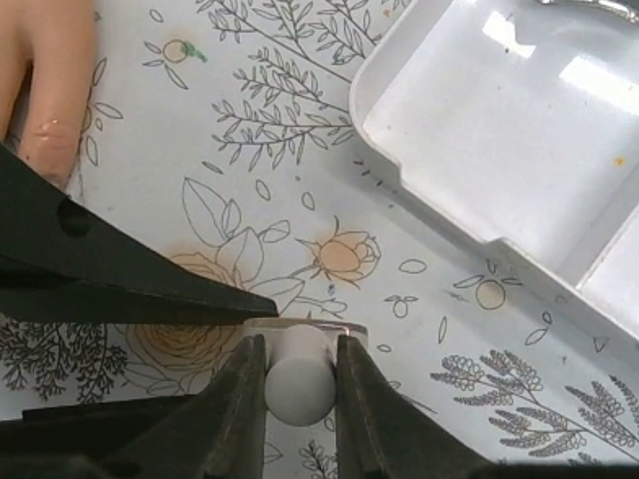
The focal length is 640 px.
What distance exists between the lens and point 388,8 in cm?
21.4

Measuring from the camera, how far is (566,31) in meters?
0.205

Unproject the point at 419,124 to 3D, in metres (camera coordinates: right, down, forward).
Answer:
(0.032, -0.036, 0.206)

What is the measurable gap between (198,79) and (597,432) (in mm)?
170

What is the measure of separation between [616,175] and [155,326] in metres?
0.153

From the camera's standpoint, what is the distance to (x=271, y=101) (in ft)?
0.701

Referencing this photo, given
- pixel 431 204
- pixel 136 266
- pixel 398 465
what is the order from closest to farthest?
1. pixel 398 465
2. pixel 136 266
3. pixel 431 204

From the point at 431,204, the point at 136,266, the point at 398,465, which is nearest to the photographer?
the point at 398,465

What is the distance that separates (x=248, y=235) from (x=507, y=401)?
97 mm

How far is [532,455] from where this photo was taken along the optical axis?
194 mm

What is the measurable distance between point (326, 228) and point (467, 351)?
59mm

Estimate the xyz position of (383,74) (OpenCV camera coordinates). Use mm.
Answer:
(19, -49, 193)

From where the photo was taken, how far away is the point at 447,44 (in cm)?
20.7

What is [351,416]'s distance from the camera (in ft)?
0.319

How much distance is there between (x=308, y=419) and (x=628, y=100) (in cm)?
14.3

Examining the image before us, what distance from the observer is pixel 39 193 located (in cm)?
12.0

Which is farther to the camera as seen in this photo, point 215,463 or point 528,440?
point 528,440

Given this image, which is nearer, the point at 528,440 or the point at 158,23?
the point at 528,440

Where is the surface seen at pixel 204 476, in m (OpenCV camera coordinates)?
(-0.013, 0.026, 0.069)

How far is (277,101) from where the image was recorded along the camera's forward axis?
0.701 ft

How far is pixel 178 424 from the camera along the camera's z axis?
0.091 metres

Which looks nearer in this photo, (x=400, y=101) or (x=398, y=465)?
(x=398, y=465)
